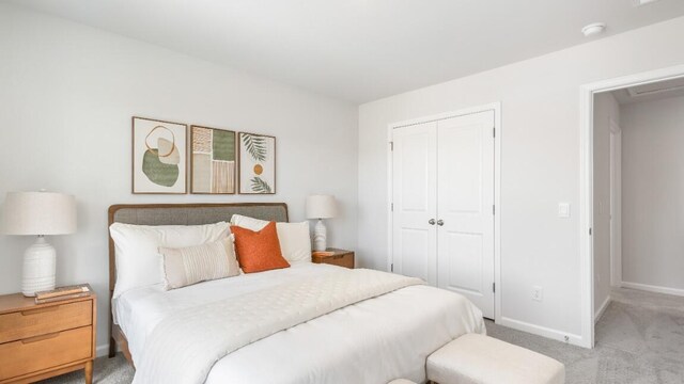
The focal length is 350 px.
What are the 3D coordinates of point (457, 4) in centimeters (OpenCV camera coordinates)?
(75, -122, 226)

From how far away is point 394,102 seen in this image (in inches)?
167

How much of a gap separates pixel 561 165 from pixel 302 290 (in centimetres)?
241

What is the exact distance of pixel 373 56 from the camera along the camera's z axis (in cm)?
309

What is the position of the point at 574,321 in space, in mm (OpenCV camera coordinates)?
(1918, 1071, 2875)

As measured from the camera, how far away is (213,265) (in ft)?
8.05

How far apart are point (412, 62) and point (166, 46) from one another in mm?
2133

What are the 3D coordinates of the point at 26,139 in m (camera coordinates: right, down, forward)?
(-2.10, -0.35, 2.32)

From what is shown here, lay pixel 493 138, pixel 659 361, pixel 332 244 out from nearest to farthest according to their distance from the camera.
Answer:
pixel 659 361 → pixel 493 138 → pixel 332 244

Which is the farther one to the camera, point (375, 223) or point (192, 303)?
point (375, 223)

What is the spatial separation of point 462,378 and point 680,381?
1.79m

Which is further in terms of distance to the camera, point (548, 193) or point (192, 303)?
point (548, 193)

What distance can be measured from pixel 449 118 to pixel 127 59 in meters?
3.01

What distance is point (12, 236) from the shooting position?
228 cm

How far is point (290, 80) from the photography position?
372 centimetres

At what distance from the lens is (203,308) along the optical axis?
178 cm

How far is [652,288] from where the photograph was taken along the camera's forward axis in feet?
14.4

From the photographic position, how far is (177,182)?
2.99m

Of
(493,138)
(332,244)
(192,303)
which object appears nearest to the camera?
(192,303)

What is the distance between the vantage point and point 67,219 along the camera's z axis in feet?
7.14

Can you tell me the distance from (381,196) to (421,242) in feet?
2.58

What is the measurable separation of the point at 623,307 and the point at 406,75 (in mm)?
3405
